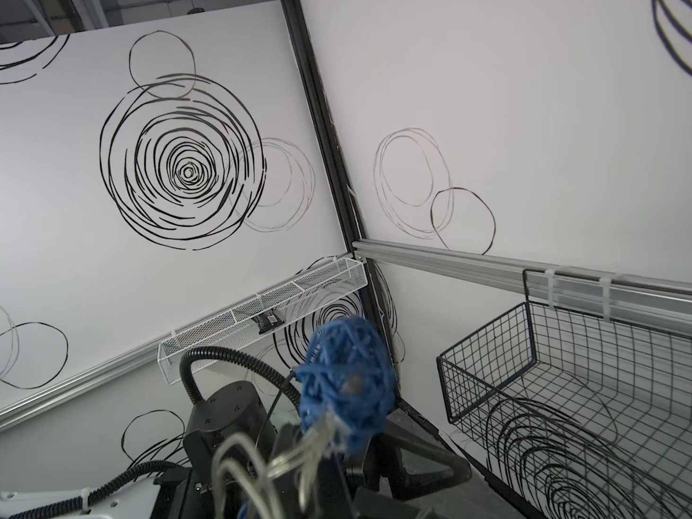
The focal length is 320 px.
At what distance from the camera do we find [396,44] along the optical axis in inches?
19.66

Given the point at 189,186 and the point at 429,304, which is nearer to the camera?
the point at 189,186

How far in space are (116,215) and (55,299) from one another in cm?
18.0

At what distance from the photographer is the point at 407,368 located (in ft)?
2.846

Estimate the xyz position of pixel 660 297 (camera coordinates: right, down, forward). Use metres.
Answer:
(0.273, 0.031, 0.323)

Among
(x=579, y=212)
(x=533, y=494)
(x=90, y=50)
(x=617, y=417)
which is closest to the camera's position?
(x=579, y=212)

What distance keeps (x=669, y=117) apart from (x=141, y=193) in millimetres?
713

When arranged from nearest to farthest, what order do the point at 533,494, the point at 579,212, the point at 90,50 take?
the point at 579,212 < the point at 90,50 < the point at 533,494

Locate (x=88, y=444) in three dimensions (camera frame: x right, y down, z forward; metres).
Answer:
(-0.514, 0.345, 0.568)

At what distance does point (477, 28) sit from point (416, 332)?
0.559 m

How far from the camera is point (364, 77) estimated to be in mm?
582

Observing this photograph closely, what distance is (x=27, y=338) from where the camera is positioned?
0.500m

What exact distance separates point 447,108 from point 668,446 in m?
0.453

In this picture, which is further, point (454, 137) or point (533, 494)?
point (533, 494)

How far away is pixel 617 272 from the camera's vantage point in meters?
0.382

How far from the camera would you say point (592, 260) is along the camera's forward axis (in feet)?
1.306

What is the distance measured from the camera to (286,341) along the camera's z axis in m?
0.758

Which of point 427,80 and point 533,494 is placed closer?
point 427,80

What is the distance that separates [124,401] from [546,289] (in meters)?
0.746

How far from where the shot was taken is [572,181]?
382mm

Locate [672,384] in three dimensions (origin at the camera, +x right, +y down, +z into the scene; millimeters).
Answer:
(330, 119, 379)

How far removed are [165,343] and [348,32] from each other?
0.645 metres

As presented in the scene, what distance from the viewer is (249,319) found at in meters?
0.612
